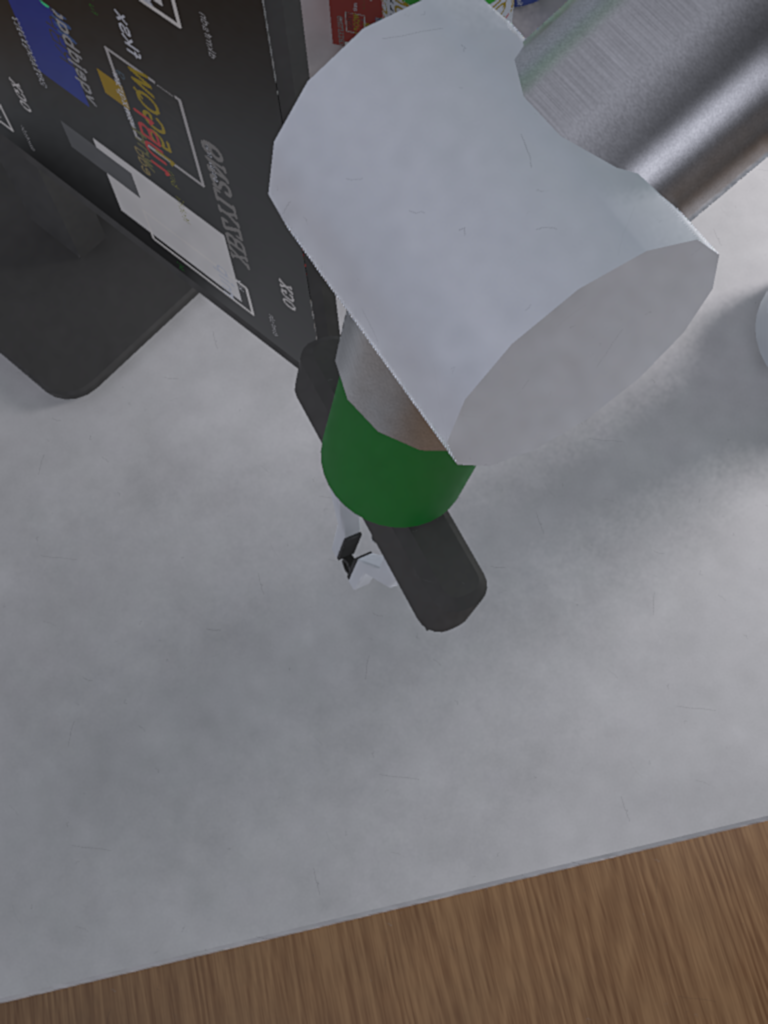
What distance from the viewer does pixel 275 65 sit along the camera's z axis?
0.37 metres

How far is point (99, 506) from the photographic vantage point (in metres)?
0.72

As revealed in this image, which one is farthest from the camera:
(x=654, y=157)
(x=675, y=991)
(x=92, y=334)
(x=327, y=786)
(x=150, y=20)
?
(x=675, y=991)

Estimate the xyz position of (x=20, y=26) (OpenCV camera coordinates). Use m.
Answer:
(-0.172, -0.230, 0.503)

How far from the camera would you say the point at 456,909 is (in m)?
1.38

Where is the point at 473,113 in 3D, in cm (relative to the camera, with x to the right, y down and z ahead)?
(2.4, -10.5, 27.9)

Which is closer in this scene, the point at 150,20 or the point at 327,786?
the point at 150,20

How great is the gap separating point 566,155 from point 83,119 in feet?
1.14

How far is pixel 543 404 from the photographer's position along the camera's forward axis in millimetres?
312

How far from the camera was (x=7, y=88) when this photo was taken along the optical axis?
0.58 metres

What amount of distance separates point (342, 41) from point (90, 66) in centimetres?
42.9

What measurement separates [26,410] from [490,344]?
1.818 feet

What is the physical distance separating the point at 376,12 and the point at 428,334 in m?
0.64

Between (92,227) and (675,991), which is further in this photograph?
(675,991)

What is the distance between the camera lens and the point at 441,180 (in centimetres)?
27.6

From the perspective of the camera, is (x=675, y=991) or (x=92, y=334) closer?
(x=92, y=334)

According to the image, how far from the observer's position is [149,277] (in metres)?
0.77

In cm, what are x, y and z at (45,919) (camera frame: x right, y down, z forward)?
(-19.8, 23.8, 62.1)

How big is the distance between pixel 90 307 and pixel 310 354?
0.36 m

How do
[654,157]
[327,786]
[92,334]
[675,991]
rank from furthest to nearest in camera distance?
[675,991], [92,334], [327,786], [654,157]

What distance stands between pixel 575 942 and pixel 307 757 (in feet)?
2.82

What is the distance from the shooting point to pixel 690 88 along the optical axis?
0.28 meters

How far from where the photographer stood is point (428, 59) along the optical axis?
28.7cm
